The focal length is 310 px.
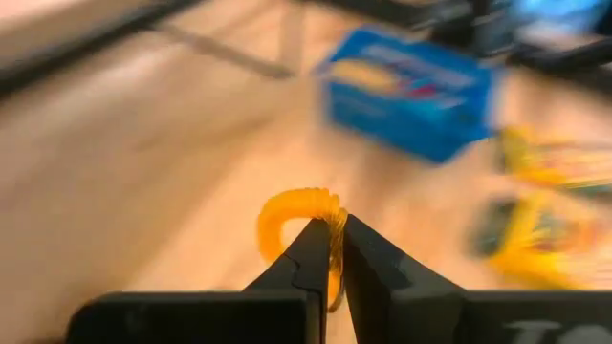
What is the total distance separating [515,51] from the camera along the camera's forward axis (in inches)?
17.49

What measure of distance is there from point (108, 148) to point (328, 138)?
0.198 metres

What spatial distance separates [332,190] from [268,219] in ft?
0.506

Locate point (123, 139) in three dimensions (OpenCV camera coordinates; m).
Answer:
(-0.163, -0.031, 0.273)

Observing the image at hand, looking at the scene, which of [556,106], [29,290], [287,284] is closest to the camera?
[287,284]

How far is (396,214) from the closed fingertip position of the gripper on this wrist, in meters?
0.164

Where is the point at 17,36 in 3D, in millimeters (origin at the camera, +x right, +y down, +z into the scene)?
(-322, -153, 341)

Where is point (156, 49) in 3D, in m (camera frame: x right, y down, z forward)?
(-0.181, -0.150, 0.367)

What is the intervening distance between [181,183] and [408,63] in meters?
0.258

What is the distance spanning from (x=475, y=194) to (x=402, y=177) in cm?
7.0

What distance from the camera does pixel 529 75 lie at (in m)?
0.440

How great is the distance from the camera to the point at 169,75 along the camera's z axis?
0.338 metres

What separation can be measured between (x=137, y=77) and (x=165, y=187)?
157 millimetres

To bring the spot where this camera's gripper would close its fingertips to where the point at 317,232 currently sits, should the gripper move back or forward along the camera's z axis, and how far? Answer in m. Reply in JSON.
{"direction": "back", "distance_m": 0.020}

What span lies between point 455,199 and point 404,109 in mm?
98

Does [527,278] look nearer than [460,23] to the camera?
Yes

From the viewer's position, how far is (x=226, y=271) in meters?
0.212

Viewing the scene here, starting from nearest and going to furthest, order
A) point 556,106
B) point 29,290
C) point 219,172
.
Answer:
1. point 29,290
2. point 219,172
3. point 556,106

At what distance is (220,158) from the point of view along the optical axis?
0.275 meters

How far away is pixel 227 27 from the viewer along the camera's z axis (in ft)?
1.379

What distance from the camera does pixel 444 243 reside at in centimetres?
24.8

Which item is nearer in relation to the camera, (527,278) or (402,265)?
(402,265)

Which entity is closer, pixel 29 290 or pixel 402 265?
pixel 402 265

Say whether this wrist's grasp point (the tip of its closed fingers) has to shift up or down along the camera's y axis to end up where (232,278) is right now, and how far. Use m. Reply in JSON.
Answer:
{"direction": "down", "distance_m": 0.051}

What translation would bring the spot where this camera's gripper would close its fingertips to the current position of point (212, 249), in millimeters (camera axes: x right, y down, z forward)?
(-78, 34, 111)

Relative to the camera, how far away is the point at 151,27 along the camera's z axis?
1.302 ft

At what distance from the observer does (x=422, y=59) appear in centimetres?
32.2
